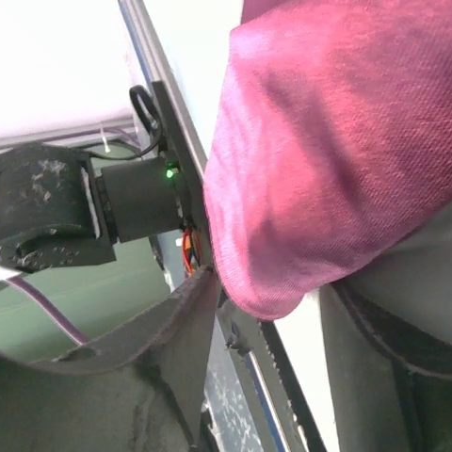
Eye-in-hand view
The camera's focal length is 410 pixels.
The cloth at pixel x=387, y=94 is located 9 cm from the end effector's fingertips.
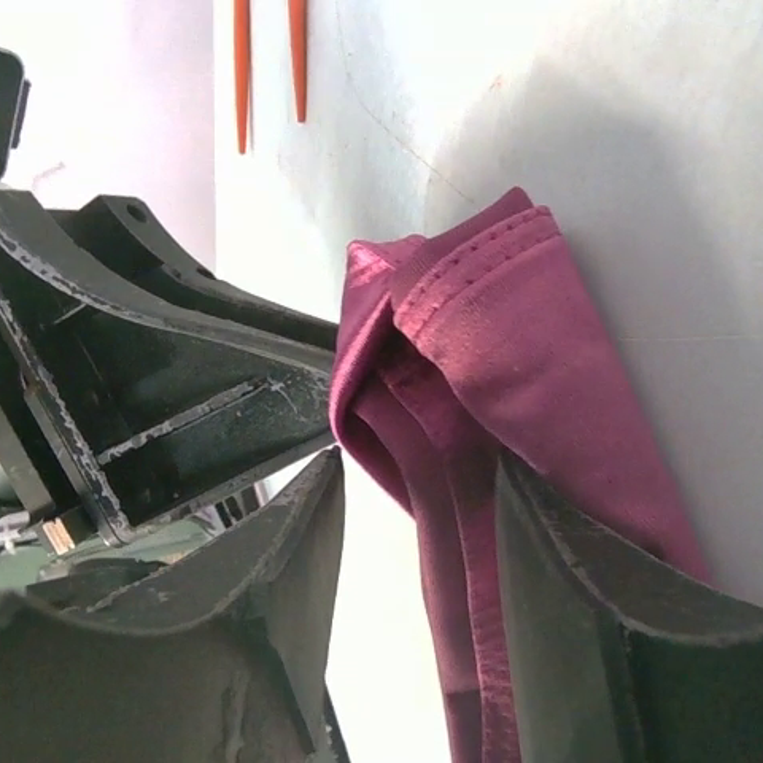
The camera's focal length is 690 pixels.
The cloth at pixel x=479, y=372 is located 4 cm from the end effector's fingertips.
